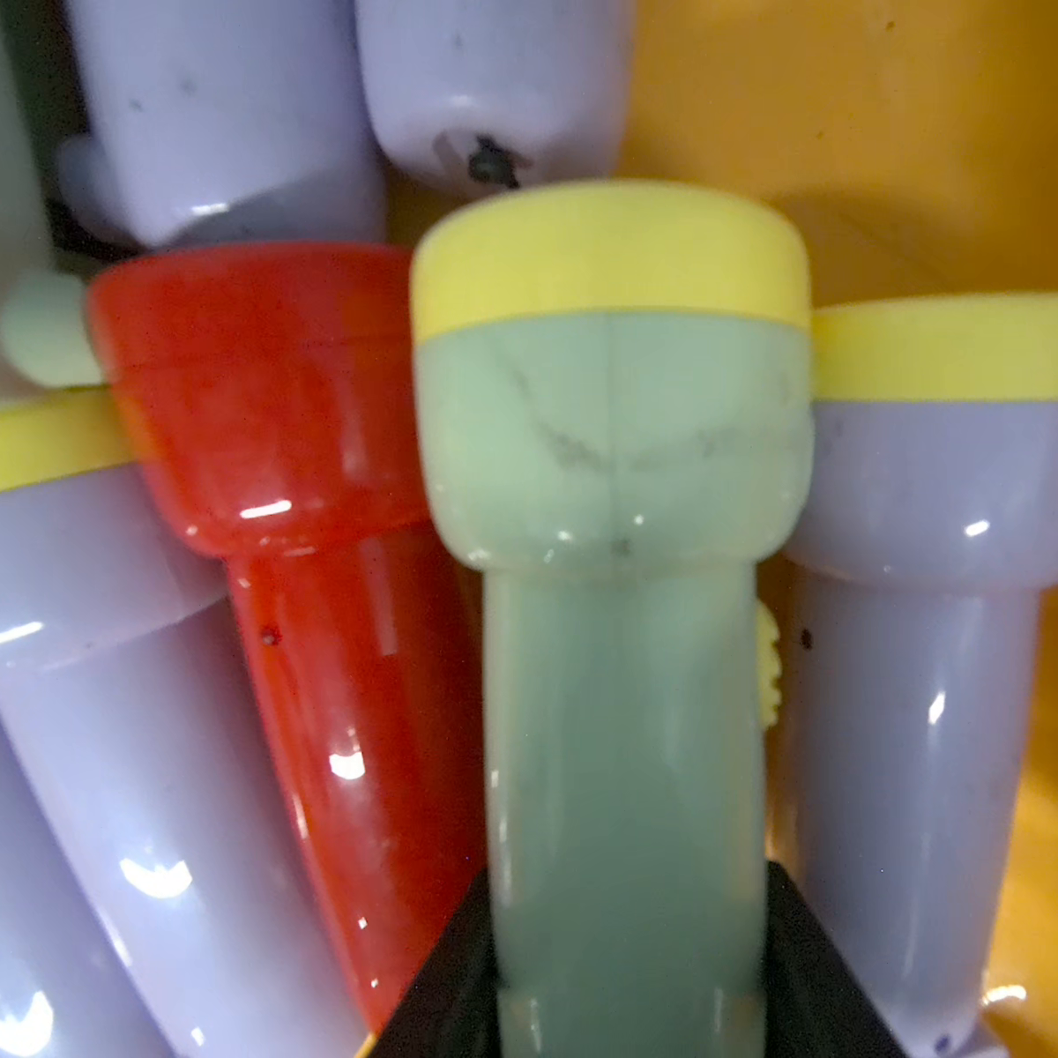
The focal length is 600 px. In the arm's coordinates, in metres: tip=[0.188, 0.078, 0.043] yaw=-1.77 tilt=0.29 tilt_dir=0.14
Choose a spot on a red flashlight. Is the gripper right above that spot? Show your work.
Red flashlight: at (252, 343)
Spot straight below the gripper: (616, 884)
Offset right in the picture: about -0.041 m
Offset up in the picture: about 0.075 m
Picture right, in the arm's axes = (cos(yaw), sin(yaw)) = (cos(-1.77), sin(-1.77)) = (-0.198, -0.980)
Picture up, in the arm's axes = (-sin(yaw), cos(yaw)) = (0.980, -0.198)
Move = offset right * picture right + offset up * picture up = -0.041 * (-0.198, -0.980) + 0.075 * (0.980, -0.198) = (0.082, 0.025) m
Target = tip + move = (0.188, 0.078) + (0.082, 0.025) = (0.270, 0.103) m
Distance to move = sqrt(0.082^2 + 0.025^2) = 0.086 m
Lined up (within 0.02 m)? 0.086 >= 0.02, so no
